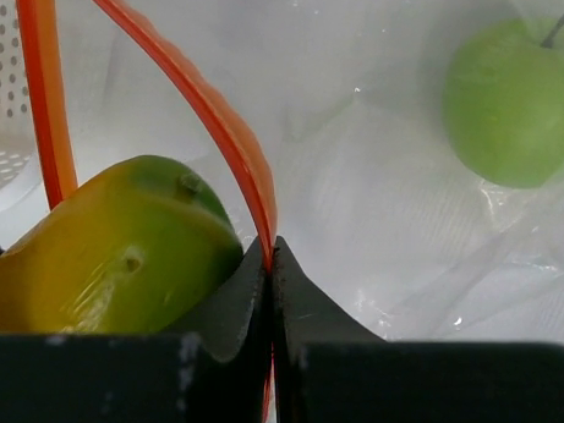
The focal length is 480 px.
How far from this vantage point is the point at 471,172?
0.30 metres

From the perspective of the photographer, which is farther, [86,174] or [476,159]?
[86,174]

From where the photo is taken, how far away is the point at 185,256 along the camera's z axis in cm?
12.6

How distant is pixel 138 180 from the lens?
0.440 feet

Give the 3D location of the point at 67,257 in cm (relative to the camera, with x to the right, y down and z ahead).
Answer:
(-5.6, 1.1, 12.0)

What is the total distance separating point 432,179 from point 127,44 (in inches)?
8.55

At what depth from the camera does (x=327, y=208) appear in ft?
1.05

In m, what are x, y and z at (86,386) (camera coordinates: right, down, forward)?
(-0.014, 0.012, 0.032)

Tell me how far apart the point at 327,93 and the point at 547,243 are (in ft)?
0.56

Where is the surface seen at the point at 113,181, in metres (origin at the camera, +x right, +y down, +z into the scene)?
(-0.048, -0.009, 0.133)

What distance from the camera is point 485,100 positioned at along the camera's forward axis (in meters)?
0.28

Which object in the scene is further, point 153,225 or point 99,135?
point 99,135

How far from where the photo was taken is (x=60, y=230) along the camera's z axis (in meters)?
0.12

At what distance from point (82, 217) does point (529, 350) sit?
0.12 m

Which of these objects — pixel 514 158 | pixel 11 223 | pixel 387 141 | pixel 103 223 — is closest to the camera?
pixel 103 223

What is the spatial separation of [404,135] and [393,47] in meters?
0.05

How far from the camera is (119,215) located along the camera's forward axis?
0.408 feet

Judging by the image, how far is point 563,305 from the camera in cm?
31.5

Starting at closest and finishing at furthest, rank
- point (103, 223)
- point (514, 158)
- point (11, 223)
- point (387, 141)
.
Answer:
point (103, 223)
point (514, 158)
point (387, 141)
point (11, 223)

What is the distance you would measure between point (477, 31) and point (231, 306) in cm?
25.4

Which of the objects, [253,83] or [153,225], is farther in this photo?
[253,83]

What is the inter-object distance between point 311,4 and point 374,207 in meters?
0.13

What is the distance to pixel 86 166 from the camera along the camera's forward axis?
1.106ft
